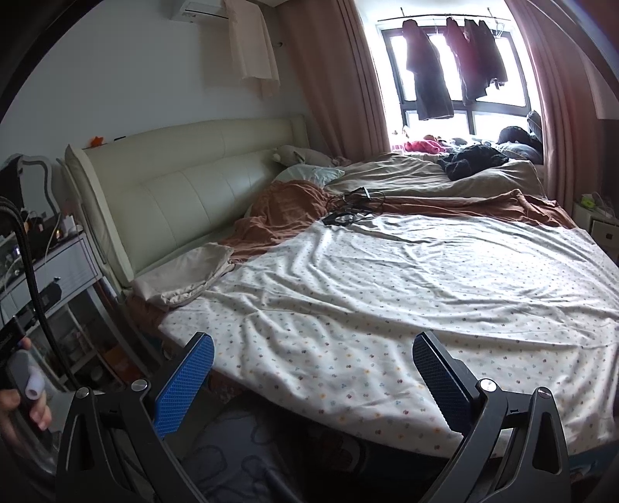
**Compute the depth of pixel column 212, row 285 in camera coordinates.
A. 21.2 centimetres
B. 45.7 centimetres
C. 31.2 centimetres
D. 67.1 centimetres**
D. 67.1 centimetres

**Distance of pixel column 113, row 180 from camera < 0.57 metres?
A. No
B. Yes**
A. No

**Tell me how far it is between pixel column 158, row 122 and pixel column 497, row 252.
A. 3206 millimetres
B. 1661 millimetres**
B. 1661 millimetres

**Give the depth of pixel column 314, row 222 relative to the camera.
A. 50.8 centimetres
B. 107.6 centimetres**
B. 107.6 centimetres

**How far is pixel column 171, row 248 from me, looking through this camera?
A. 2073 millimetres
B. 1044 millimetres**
B. 1044 millimetres

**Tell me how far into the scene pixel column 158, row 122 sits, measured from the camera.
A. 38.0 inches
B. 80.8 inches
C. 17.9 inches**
A. 38.0 inches

